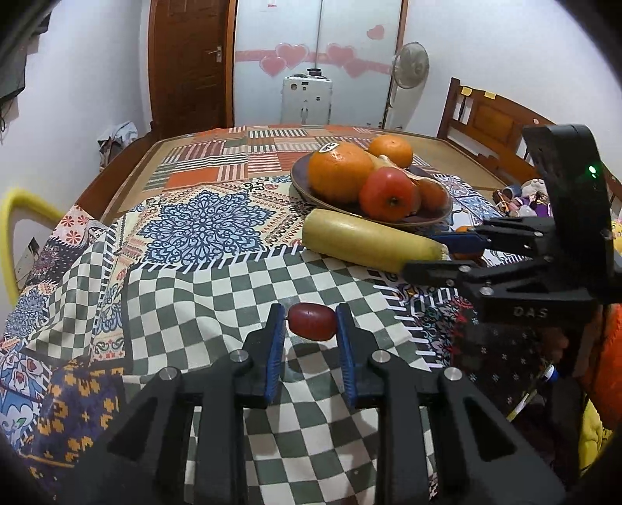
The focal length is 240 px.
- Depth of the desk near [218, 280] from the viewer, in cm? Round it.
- Looks like 17 cm.
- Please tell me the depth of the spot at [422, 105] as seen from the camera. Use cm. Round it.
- I'd estimate 160 cm.
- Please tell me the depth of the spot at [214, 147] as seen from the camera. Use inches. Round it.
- The camera is 35 in from the spot at [214, 147].
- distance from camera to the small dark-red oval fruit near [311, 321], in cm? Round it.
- Roughly 11 cm.
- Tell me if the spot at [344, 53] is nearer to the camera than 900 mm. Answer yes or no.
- No.
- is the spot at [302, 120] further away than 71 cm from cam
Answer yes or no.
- Yes.
